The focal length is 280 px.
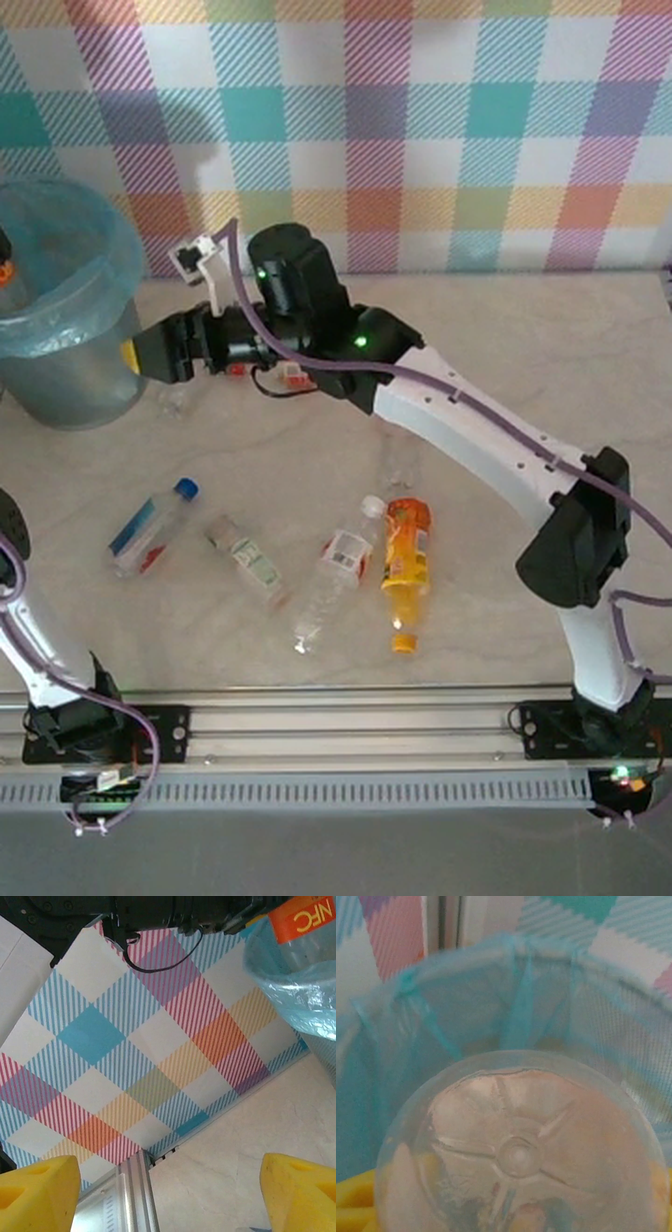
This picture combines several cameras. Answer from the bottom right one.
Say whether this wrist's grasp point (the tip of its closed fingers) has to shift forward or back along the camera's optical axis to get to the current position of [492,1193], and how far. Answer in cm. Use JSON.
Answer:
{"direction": "back", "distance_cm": 3.1}

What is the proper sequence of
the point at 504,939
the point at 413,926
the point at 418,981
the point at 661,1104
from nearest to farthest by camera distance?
the point at 418,981 < the point at 504,939 < the point at 661,1104 < the point at 413,926

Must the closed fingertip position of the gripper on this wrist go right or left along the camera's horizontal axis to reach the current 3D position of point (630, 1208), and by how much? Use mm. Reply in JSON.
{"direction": "right", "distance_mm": 21}

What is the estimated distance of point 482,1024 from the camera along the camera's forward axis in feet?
0.737

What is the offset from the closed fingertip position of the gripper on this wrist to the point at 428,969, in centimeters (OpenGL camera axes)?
(-4.9, 9.0, -6.8)

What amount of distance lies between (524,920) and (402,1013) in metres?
0.218

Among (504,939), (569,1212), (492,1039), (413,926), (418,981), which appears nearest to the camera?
(569,1212)

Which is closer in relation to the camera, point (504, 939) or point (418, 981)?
point (418, 981)

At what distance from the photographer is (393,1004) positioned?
152 mm

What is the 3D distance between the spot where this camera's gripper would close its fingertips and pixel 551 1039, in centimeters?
16.5

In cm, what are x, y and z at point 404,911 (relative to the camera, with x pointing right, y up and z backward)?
(-9.5, 14.6, -26.6)

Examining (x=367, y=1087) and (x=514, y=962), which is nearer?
(x=367, y=1087)

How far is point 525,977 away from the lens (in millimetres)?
197

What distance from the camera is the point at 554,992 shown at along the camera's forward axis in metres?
0.208

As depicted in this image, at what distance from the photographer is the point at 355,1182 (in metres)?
0.066

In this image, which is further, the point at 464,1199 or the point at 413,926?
the point at 413,926

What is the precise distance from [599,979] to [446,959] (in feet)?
0.357

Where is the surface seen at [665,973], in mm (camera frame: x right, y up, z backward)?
(183, 103, -301)

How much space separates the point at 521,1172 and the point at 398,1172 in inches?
1.08

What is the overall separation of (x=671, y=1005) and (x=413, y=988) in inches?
6.84

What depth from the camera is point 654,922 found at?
0.866ft

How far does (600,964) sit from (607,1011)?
3.6cm

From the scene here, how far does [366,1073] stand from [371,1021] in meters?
0.027

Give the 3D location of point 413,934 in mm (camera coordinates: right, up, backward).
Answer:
(-98, 142, -303)

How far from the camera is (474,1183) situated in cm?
6.2

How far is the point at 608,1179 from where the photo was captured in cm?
6.1

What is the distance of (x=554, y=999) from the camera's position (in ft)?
0.698
